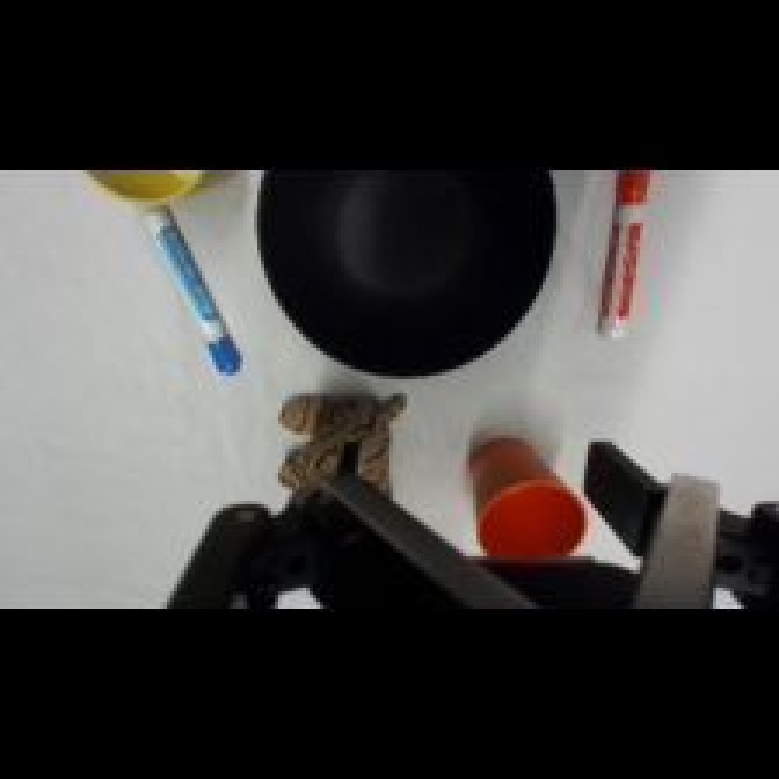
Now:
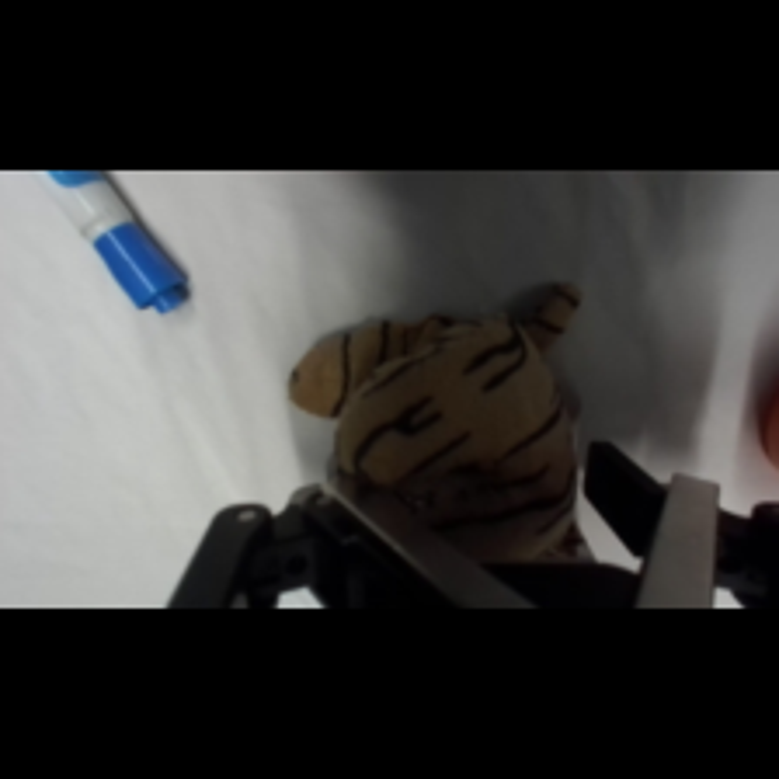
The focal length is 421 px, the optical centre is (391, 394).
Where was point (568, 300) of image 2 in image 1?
[399, 405]
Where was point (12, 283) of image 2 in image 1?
[150, 342]
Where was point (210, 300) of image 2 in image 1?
[248, 371]
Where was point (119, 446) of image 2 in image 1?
[180, 426]
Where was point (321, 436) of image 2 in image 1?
[285, 438]
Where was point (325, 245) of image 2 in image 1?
[306, 360]
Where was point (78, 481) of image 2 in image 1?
[149, 439]
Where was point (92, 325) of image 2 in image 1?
[185, 369]
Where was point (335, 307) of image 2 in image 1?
[305, 385]
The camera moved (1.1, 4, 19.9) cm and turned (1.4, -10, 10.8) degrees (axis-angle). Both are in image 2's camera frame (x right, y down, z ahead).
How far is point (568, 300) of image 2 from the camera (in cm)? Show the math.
Same point in image 1: (399, 405)
Lens distortion: small
With the camera's turn undone = (399, 405) rotated by (-1.4, 10, -10.8) degrees = (476, 407)
Disparity in y = 407 - 300 = 107 px
Pixels from centre = 407 - 394 = 13 px
Depth = (focal length * move down - pixels from centre * move ahead) / disparity = (421 * 4 - 13 * 19.9) / 107 = (1684 - 258.7) / 107 = 1425.3 / 107 = 13.3 cm
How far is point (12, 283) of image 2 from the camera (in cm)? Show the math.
Same point in image 1: (150, 342)
Lens distortion: small
With the camera's turn undone = (150, 342) rotated by (-1.4, 10, -10.8) degrees = (235, 392)
Disparity in x = 235 - 12 = 223 px
Pixels from centre = 235 - 391 = -156 px
Depth = (focal length * move right - pixels from centre * move ahead) / disparity = (421 * 1.1 - (-156) * 19.9) / 223 = (463.1 - (-3104.4)) / 223 = 3567.5 / 223 = 16.0 cm
